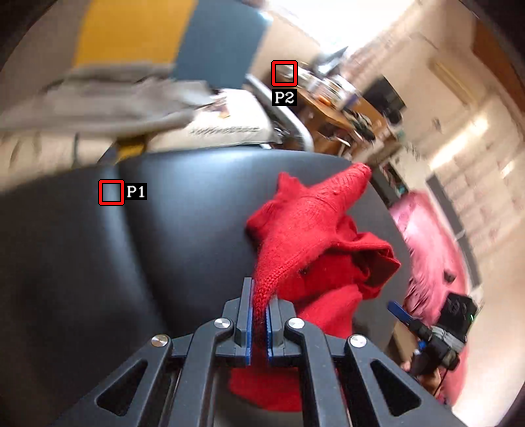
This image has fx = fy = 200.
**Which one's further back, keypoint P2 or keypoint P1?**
keypoint P2

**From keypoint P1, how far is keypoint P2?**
approx. 1336 mm

